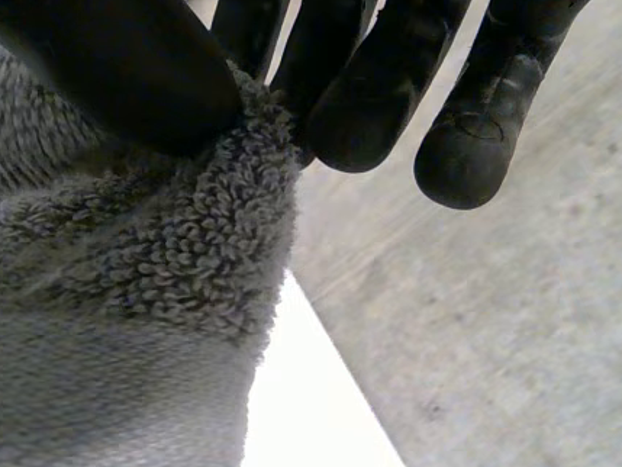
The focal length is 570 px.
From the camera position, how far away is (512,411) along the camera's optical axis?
27.28 inches

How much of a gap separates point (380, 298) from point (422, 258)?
79mm

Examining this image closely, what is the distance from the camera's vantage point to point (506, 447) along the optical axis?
0.69m

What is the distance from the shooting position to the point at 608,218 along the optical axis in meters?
0.66

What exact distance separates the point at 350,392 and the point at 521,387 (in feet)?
0.69

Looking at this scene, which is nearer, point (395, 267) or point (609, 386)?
point (609, 386)

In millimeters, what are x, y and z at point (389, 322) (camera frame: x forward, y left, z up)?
(777, -103, -119)

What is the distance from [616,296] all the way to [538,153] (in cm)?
18.5

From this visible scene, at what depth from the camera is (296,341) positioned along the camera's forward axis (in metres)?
0.75

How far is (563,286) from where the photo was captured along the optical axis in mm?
676

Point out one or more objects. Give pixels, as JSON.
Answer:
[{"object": "towel", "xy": [108, 293]}]

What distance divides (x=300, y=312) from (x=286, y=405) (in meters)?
0.17

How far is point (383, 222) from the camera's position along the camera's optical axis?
79.0 centimetres

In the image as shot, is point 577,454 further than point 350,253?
No

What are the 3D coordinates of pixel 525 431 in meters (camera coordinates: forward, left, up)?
(0.684, -0.248, -0.230)

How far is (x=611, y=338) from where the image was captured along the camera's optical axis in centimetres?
64.9

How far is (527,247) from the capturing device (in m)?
0.70
